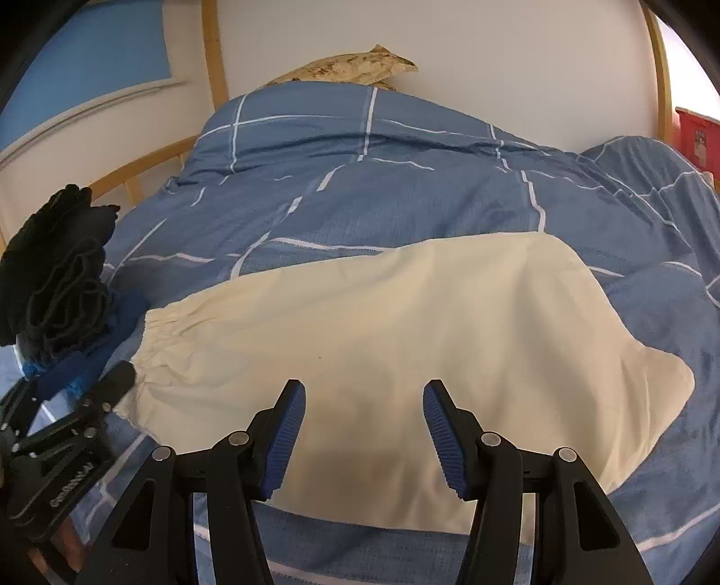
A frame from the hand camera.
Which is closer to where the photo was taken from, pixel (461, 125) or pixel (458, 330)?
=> Pixel (458, 330).
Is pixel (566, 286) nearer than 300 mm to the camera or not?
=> Yes.
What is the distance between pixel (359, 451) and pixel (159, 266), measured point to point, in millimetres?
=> 361 mm.
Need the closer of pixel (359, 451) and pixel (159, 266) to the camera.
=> Pixel (359, 451).
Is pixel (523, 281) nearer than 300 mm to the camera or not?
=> Yes.
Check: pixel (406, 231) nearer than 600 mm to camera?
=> Yes.
